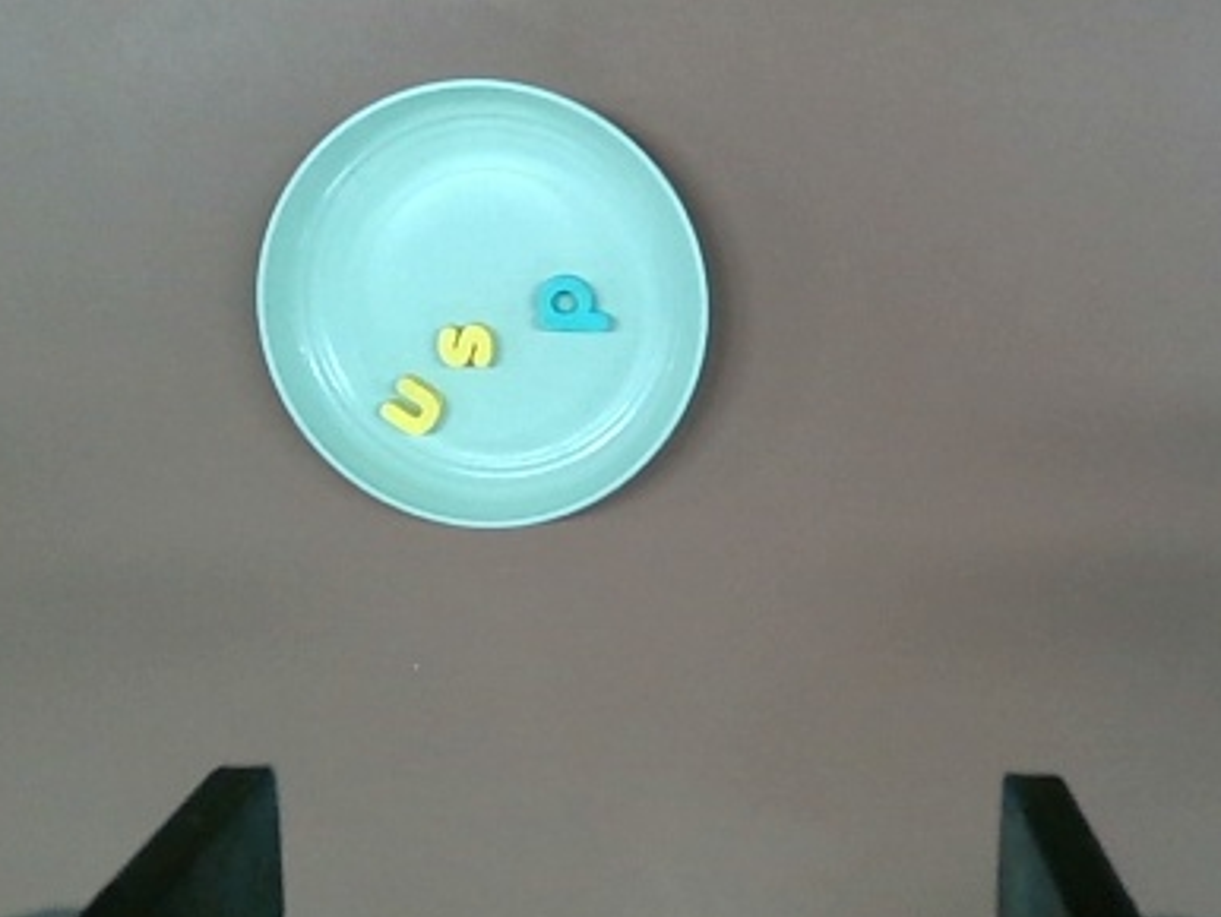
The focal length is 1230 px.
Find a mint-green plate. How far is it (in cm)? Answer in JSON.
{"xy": [460, 194], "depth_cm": 54.8}
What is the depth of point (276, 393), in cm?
57.3
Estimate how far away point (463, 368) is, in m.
0.563
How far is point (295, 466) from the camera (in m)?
0.578
